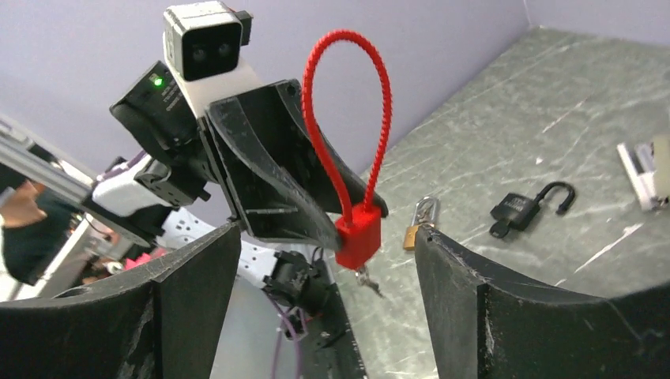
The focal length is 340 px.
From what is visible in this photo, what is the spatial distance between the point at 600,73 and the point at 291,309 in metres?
0.729

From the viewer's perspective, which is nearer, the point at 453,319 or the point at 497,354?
the point at 497,354

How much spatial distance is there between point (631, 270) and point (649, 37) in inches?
17.00

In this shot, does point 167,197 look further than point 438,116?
No

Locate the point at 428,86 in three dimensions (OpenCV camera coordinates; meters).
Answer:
(0.216, -0.251, 0.845)

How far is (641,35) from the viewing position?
58.8cm

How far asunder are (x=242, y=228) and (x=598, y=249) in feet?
1.474

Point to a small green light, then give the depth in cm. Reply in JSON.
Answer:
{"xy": [156, 81], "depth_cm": 27.3}

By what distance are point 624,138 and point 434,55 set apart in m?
0.437

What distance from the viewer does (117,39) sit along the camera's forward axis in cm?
65.9

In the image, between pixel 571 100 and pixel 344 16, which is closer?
pixel 571 100

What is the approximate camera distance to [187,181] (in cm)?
34.5

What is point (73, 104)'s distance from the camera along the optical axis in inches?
27.28

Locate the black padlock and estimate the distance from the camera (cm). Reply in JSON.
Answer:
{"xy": [513, 208], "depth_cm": 52.2}

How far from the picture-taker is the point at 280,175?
0.715ft

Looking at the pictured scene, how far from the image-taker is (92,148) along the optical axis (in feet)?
2.435

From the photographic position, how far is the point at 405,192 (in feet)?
2.420

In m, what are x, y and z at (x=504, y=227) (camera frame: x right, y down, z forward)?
(0.249, 0.061, 0.521)

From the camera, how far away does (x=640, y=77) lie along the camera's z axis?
1.802 feet
